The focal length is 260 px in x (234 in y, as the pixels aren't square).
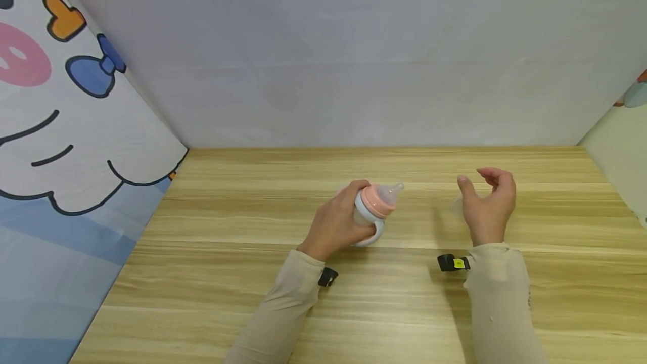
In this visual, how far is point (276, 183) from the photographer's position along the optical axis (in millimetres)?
624

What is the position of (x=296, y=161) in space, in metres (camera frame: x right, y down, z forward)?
(-0.081, -0.063, 0.668)

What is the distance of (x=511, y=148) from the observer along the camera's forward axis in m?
0.631

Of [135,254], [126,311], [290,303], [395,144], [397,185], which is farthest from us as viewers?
[395,144]

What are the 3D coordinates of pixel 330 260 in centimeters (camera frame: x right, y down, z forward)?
(0.5, 16.5, 49.7)

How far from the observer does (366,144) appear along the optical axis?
678 millimetres

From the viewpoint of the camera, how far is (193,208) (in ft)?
1.955

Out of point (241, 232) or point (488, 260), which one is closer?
point (488, 260)

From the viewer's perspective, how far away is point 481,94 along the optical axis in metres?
0.548

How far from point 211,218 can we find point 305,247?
0.290 metres

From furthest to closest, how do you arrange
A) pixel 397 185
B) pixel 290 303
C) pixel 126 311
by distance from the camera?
pixel 126 311
pixel 397 185
pixel 290 303

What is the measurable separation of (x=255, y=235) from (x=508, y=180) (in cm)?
47.1

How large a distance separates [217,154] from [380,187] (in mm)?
496

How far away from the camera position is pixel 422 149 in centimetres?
65.7

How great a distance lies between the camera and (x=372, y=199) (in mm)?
396

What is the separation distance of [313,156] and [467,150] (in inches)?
15.31

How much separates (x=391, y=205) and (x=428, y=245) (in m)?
0.168

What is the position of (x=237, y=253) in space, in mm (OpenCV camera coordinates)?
(-182, 156, 517)

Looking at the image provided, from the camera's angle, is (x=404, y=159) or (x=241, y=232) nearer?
(x=241, y=232)

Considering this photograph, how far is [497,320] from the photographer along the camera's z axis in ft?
1.125

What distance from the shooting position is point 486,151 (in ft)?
2.073

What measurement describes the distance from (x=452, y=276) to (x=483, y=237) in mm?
122
